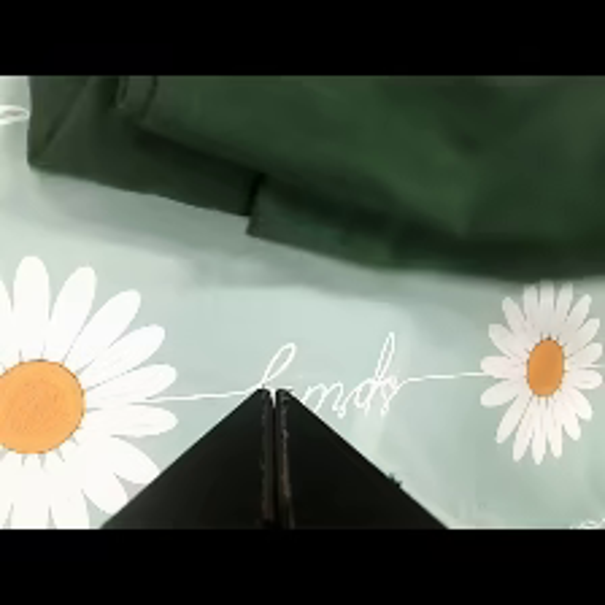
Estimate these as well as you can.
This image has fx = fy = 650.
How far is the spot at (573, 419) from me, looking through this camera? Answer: 43.4 centimetres
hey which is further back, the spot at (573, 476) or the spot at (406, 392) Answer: the spot at (573, 476)
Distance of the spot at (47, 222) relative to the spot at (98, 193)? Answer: 2.4 centimetres
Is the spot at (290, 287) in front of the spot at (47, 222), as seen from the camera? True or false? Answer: false
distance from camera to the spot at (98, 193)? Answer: 26.6 centimetres
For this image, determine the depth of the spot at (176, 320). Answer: 28.5 centimetres
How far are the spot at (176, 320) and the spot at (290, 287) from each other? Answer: 6.0 centimetres
